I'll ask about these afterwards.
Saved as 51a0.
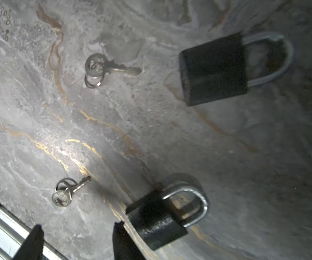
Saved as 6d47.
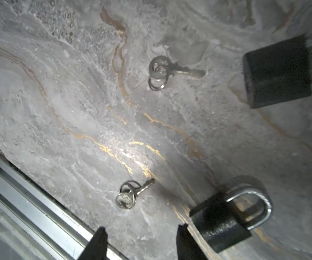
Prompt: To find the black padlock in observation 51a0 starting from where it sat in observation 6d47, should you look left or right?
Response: left

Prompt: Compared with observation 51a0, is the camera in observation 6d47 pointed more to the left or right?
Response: left

